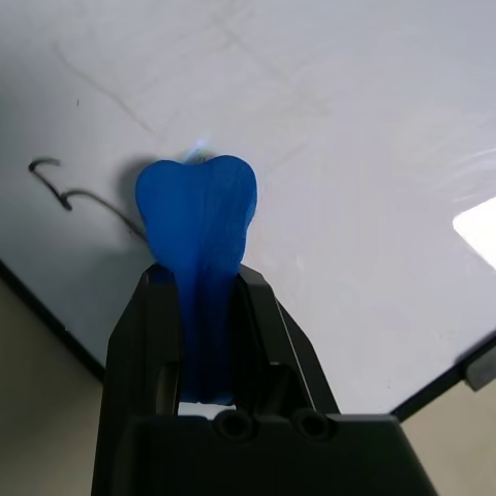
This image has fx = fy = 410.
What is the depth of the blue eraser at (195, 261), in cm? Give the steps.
Real size ≈ 6.9 cm
Edges: (195, 164), (195, 401)
Size in pixels = 401 − 164 = 237 px
Depth = focal length × real size ÷ size in pixels = 410 × 6.9 ÷ 237 = 11.9 cm
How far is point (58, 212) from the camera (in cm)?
15.4
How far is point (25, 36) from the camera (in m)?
0.147
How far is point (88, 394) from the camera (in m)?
0.161
